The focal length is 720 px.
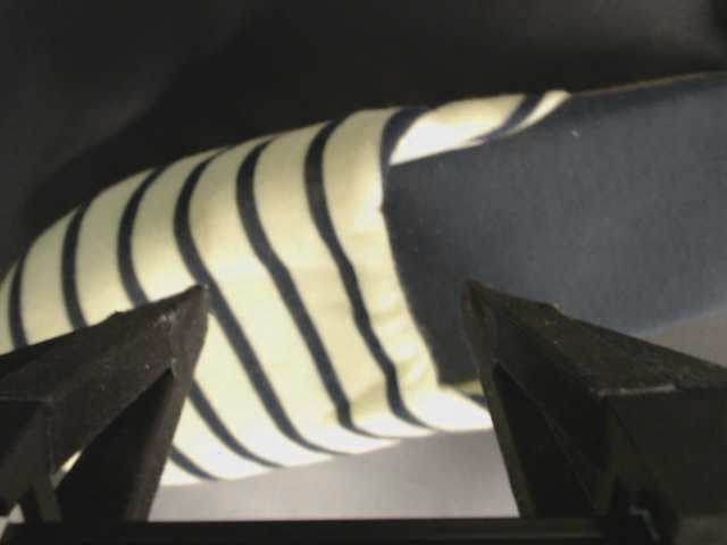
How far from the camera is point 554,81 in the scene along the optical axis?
21.6cm

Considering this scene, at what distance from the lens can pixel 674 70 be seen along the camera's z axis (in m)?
0.212

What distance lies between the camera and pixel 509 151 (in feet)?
0.655

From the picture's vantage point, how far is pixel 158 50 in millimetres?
223

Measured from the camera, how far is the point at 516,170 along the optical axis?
20.2cm

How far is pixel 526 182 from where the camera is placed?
0.670 ft

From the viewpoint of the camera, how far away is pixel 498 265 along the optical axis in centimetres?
20.8

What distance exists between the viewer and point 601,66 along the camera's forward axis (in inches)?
8.41

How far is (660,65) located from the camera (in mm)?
212

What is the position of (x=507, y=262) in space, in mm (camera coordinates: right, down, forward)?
(45, -1, 209)
